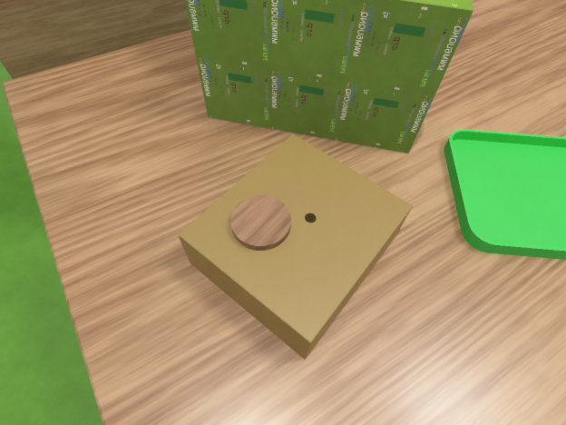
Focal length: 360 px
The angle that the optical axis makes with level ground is 57°.
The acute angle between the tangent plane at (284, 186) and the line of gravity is 90°.
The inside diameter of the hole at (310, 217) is 0.9 centimeters.
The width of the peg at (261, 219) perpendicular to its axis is 4.6 centimeters.
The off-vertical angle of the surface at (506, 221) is 90°.
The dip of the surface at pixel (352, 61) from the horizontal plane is 90°.
